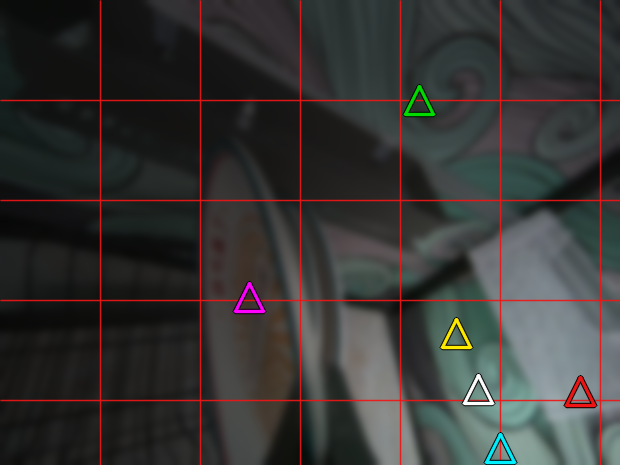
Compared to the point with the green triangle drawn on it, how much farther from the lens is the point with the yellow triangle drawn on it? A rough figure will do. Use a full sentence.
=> The point with the yellow triangle drawn on it is more remote from the camera than the point with the green triangle drawn on it by 26 centimetres.
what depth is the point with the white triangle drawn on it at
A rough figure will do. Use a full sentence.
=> The point with the white triangle drawn on it sits 54 centimetres from the camera.
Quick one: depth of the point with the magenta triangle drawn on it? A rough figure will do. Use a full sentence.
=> The camera is separated from the point with the magenta triangle drawn on it by 16 centimetres.
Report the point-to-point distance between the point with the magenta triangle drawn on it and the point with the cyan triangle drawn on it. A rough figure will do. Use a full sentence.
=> In the real scene, the point with the magenta triangle drawn on it and the point with the cyan triangle drawn on it are separated by 61 centimetres, point to point.
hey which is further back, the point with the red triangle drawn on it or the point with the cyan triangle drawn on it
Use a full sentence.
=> Between the point with the cyan triangle drawn on it and the point with the red triangle drawn on it, the one that lies farther from the camera is the point with the cyan triangle drawn on it.
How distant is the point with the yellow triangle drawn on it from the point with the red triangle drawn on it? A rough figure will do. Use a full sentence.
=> The real-world distance between the point with the red triangle drawn on it and the point with the yellow triangle drawn on it is approximately 26 centimetres.
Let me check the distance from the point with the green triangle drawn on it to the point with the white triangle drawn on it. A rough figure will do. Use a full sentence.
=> Straight-line distance, the point with the green triangle drawn on it to the point with the white triangle drawn on it: 55 centimetres.
